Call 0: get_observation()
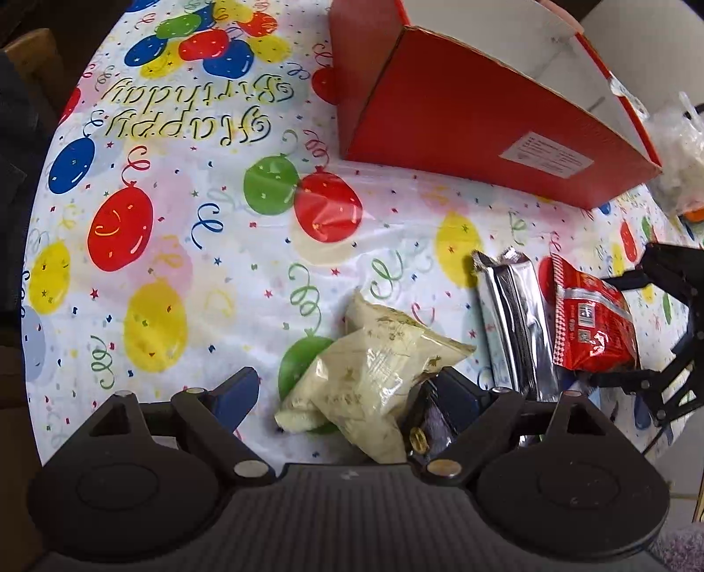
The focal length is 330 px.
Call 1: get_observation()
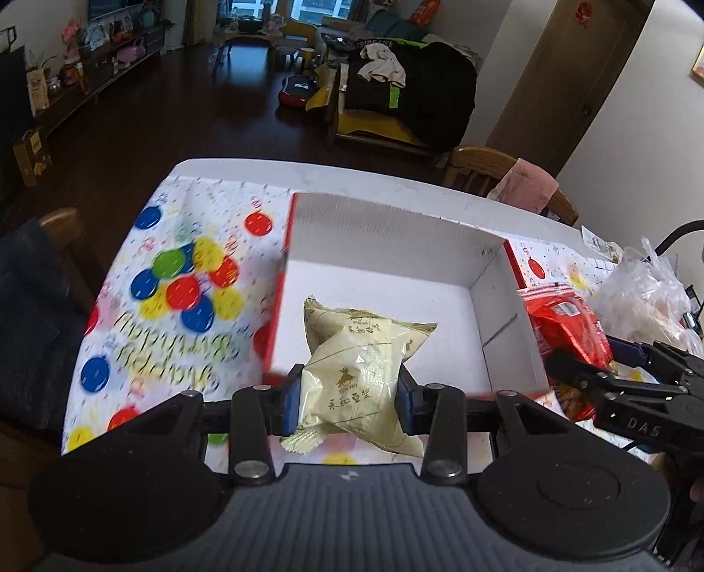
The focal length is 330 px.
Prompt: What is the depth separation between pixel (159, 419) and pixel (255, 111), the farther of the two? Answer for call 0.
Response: Close to 11.1cm.

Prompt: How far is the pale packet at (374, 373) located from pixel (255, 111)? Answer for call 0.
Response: Approximately 18.4cm.

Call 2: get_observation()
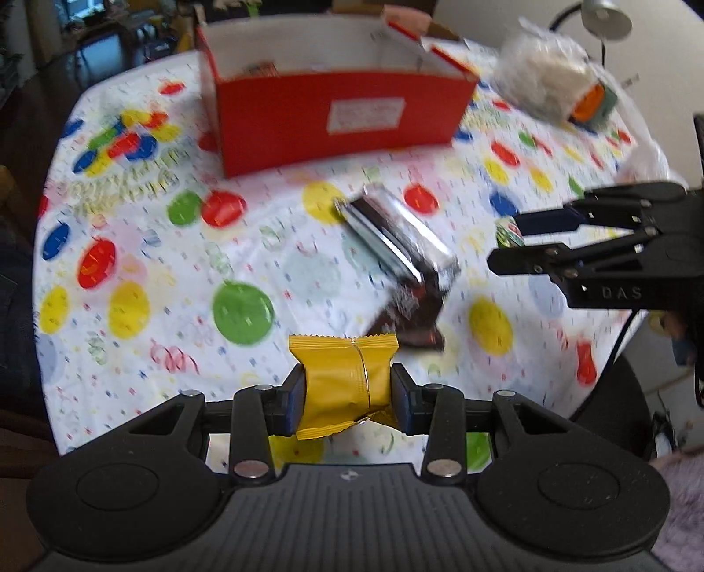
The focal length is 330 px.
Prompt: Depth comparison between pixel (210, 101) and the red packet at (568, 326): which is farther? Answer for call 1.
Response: Pixel (210, 101), by depth.

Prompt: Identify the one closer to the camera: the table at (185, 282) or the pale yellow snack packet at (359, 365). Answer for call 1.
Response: The pale yellow snack packet is in front.

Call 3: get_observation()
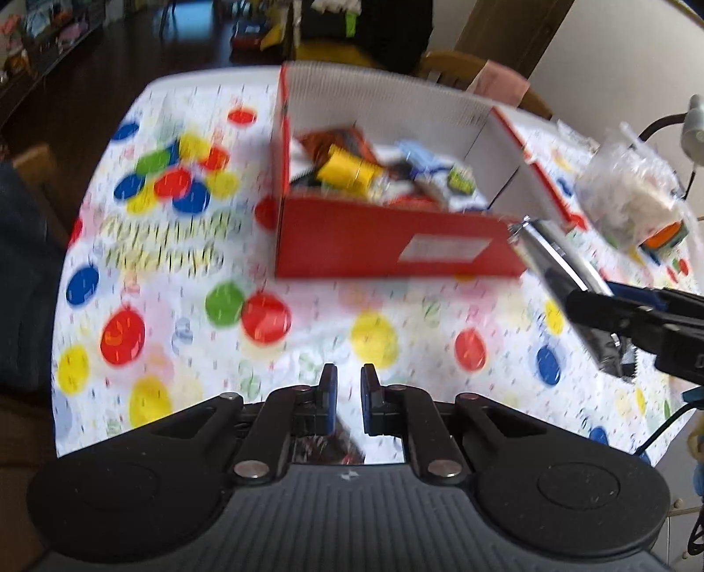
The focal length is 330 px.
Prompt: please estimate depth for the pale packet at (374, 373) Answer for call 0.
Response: Around 13.4cm.

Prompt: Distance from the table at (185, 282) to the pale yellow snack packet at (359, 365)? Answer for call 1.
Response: That's roughly 31.1cm.

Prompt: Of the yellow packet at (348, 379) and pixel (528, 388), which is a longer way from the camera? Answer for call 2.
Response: My answer is pixel (528, 388).

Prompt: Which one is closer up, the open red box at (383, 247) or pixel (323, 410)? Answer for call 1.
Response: Pixel (323, 410), by the look of it.

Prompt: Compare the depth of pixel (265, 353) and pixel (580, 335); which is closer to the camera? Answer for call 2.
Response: Pixel (265, 353) is in front.

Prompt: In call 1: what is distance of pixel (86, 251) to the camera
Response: That's 44.0cm.

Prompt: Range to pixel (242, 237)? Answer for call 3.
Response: About 29.7cm from the camera.

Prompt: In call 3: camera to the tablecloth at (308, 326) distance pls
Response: 27.2cm, roughly.

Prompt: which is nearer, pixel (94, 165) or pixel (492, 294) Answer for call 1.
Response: It looks like pixel (492, 294) is nearer.

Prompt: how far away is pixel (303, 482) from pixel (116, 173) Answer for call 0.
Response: My estimate is 20.7cm.

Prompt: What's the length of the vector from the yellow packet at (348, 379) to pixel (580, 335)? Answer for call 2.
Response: My estimate is 26.6cm.

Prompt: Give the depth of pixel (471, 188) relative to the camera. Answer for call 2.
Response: Depth: 34.4cm.

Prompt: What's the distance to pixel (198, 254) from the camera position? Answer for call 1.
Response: About 38.4cm.

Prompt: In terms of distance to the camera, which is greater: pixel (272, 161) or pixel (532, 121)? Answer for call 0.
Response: pixel (272, 161)

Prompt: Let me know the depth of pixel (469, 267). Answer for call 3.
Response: Looks like 31.4cm.

